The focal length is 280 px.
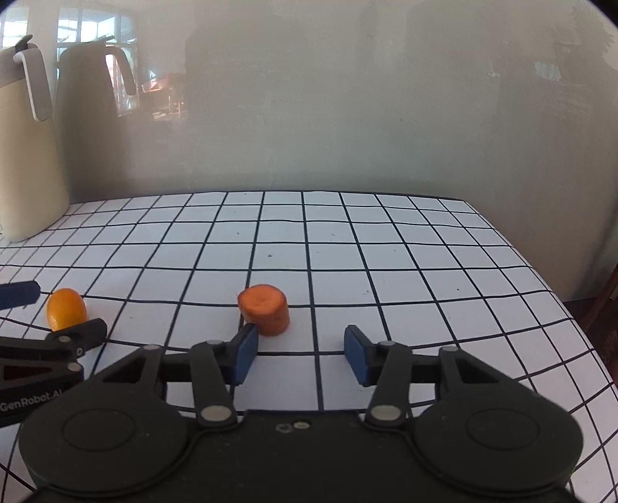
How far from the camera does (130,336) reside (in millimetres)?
152

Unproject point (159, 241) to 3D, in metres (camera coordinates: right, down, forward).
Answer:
(-0.130, -0.019, 0.240)

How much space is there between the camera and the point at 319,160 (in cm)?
36.6

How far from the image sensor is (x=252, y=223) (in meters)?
0.266

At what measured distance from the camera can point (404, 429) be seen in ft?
0.171

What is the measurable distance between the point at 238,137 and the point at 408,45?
25.7 cm

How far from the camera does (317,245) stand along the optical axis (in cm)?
23.9

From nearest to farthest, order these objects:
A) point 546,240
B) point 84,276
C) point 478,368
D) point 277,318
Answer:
point 478,368 → point 277,318 → point 84,276 → point 546,240

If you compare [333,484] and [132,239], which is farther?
[132,239]

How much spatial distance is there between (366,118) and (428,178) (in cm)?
12.8

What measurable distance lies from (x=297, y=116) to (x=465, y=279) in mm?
272

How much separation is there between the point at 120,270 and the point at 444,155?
0.419m

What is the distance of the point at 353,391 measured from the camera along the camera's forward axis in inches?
5.20

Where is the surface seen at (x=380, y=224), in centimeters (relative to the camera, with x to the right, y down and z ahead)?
(7.7, -3.8, 27.2)

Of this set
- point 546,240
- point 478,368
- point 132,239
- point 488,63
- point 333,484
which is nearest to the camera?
point 333,484

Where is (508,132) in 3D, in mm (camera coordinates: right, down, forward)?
(321, -203, 328)

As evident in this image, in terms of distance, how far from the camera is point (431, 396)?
116 millimetres

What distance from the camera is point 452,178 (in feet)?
1.238

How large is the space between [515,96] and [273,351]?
1.574 ft

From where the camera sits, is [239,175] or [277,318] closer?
[277,318]

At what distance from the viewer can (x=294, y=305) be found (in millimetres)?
181

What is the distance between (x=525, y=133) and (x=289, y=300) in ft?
1.507
